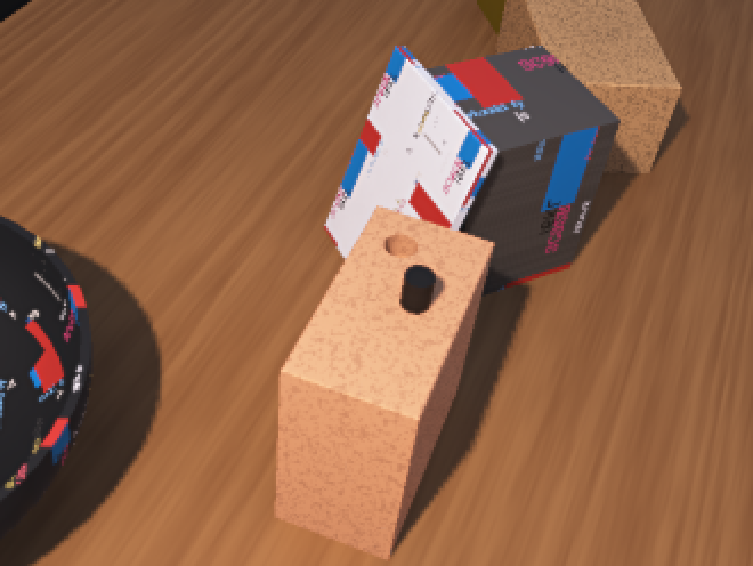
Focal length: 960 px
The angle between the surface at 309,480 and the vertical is 0°.
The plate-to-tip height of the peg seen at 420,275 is 1.1 cm.
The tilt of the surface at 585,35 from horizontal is 0°.
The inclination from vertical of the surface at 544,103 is 90°.
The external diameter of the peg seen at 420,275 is 0.9 cm.
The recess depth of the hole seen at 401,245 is 0.9 cm.
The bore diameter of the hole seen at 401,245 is 1.1 cm.
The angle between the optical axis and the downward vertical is 45°.
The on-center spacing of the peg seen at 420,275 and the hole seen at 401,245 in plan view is 2.4 cm.
